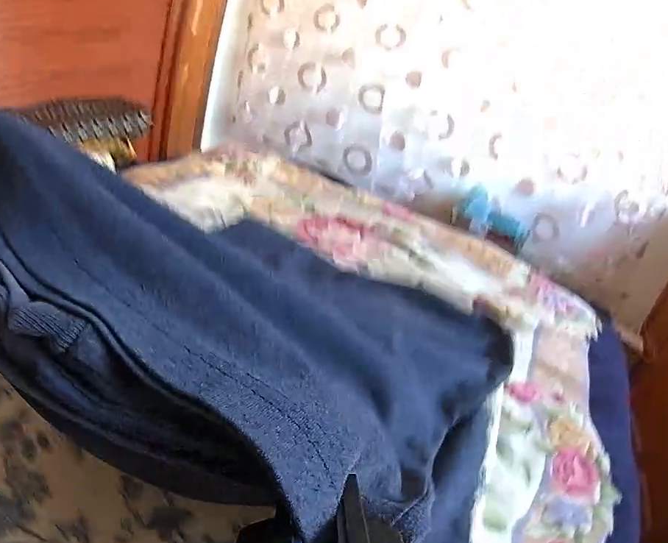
Operator: Can you measure the spot at (627, 321) to the spot at (393, 159)? In m, please.
Robot: 1.31
Operator: Tell me the distance between the spot at (640, 379) and the spot at (462, 120). In m, please.
Robot: 1.32
Operator: depth of the spot at (627, 321)
In m, please.
Robot: 1.81
Operator: Under 0.73 metres from the camera, the spot at (179, 203)? Yes or no?
Robot: no
Operator: How far away does the spot at (76, 210) sit from the point where this was shot? In m, please.
Robot: 0.13
